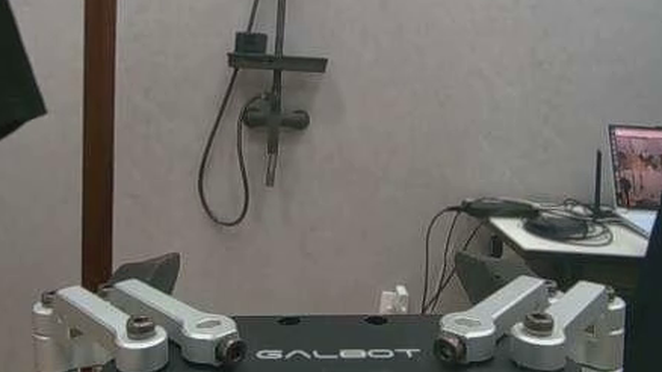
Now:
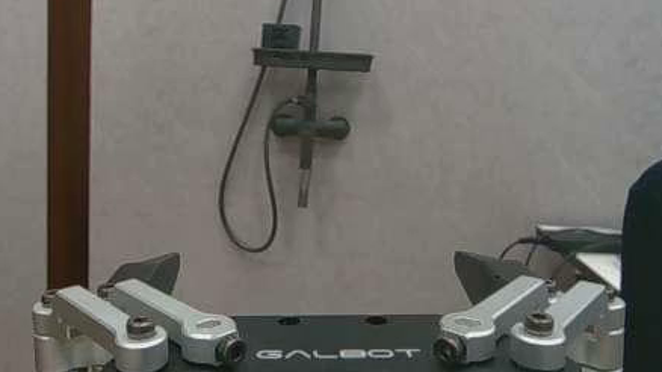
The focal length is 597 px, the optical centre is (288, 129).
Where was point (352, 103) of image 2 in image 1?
[311, 99]
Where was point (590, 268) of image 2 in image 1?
[502, 230]
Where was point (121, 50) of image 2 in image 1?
hidden
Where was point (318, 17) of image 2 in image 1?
[282, 26]
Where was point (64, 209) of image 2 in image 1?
[95, 175]
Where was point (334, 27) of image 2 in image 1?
[295, 35]
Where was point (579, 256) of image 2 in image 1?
[492, 220]
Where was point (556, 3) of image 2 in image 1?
[479, 16]
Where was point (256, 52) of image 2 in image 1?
[230, 56]
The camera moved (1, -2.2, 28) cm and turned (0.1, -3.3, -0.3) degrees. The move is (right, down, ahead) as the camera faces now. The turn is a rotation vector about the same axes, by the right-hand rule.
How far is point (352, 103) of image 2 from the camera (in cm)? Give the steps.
Match in image 1: (311, 99)
Lens distortion: small
Without the rotation = (311, 99) rotated by (-0.1, 3.3, 0.3) degrees = (346, 100)
Shift in x = 346 - 352 = -6 px, too small to triangulate
Depth by eye ≈ 152.2 cm
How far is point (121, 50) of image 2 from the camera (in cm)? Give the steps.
Match in image 1: hidden, so can't triangulate
Depth by eye ≈ 155.8 cm
